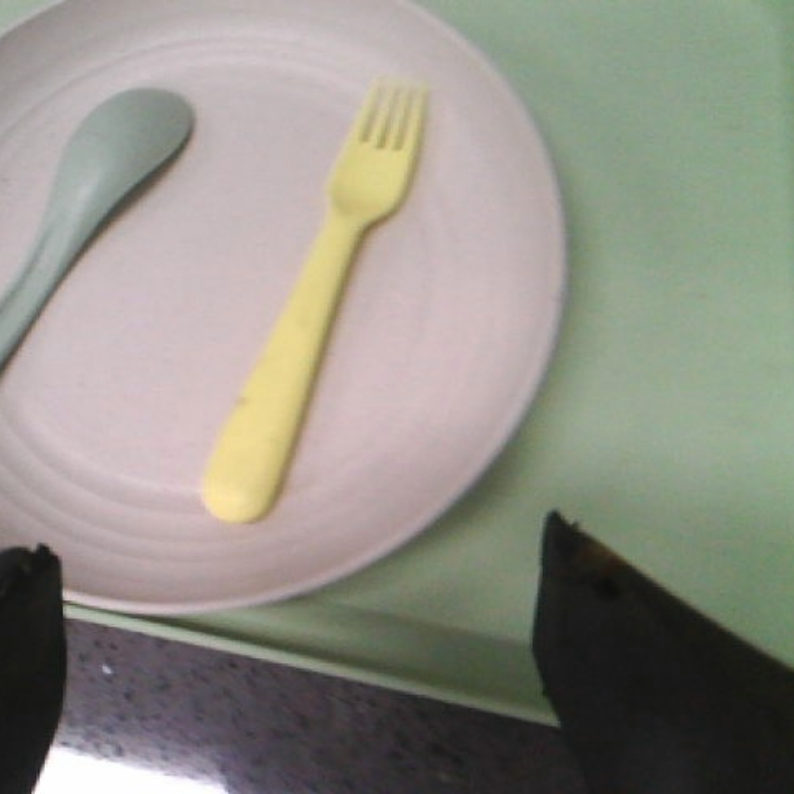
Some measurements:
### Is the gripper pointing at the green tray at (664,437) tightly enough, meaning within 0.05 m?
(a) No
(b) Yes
a

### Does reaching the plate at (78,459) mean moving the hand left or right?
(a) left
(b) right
a

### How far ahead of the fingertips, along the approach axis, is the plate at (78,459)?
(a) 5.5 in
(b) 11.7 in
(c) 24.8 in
a

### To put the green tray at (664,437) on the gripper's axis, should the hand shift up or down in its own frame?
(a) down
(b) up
a

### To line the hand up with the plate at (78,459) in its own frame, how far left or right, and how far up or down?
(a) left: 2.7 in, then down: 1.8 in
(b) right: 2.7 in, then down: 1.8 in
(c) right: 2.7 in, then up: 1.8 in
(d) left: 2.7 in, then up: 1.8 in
a

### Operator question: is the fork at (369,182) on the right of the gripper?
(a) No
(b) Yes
b

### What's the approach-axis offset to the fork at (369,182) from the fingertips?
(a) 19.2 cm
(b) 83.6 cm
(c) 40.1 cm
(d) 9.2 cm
a

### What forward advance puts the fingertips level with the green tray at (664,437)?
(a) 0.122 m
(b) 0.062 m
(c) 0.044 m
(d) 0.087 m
a

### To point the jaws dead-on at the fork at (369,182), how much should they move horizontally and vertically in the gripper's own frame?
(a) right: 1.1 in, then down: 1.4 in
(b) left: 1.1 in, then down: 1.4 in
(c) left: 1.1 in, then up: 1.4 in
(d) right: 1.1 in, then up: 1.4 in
d

